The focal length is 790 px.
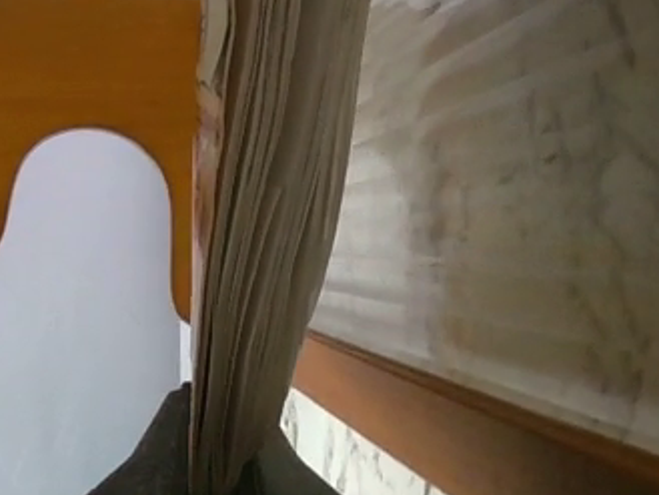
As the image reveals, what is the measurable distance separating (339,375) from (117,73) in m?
0.287

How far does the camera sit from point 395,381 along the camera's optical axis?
0.170 metres

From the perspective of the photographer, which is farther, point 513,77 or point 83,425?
point 83,425

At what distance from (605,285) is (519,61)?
5.2 centimetres

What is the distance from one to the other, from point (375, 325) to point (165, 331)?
23.83 inches

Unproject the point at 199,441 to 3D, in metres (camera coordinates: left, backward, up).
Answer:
(0.018, -0.107, -0.027)

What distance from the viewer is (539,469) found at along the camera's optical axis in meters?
0.118

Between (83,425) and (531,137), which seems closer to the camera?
(531,137)

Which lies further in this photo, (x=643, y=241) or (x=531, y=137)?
(x=531, y=137)

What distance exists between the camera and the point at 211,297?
0.355 feet

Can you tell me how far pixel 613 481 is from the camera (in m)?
0.103

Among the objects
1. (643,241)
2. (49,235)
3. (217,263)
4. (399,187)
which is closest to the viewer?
(217,263)

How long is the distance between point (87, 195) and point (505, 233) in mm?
672

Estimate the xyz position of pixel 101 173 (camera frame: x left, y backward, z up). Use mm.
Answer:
(232, -781, 75)

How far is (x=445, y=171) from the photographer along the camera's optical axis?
0.651ft

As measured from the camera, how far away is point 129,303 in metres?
0.802

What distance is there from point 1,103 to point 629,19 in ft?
1.183

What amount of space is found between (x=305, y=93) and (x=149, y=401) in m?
0.759

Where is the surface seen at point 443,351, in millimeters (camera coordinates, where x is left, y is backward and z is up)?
(-28, -200, -26)

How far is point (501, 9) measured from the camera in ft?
0.565

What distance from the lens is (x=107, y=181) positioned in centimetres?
78.3

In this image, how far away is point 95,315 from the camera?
79.2cm

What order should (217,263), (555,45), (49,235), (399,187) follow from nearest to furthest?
(217,263), (555,45), (399,187), (49,235)
